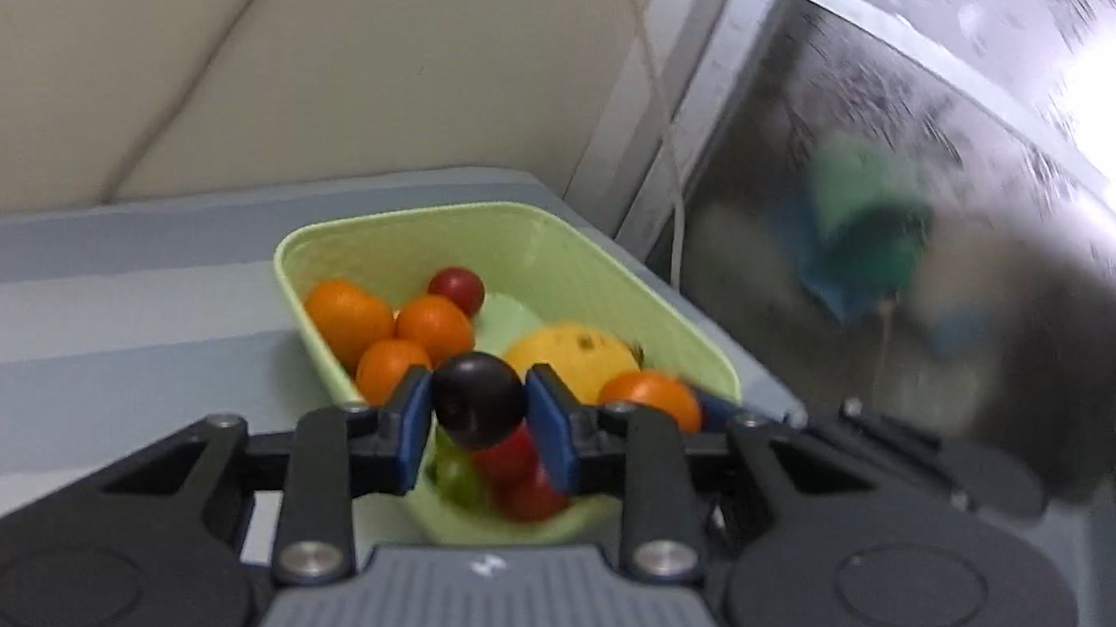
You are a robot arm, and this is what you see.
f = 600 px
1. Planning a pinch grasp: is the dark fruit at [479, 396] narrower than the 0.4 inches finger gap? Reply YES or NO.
NO
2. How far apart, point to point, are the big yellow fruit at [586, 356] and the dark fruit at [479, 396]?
4.1 inches
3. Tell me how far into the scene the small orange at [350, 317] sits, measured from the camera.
9.6 inches
